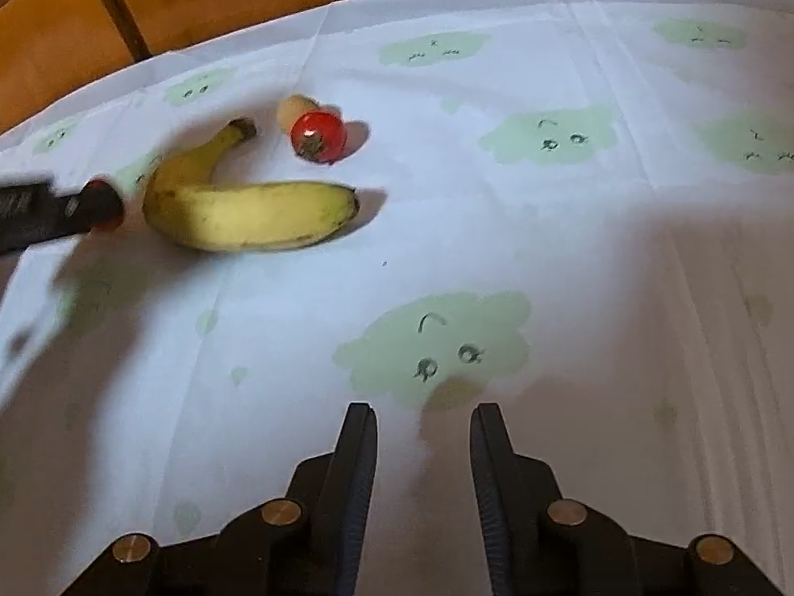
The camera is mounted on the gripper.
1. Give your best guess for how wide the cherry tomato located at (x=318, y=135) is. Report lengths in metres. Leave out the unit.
0.028
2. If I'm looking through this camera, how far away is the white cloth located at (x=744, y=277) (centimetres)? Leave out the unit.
15.8
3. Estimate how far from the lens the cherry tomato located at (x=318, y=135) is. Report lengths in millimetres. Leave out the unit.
225
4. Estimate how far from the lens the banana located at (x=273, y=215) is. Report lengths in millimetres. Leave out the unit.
189
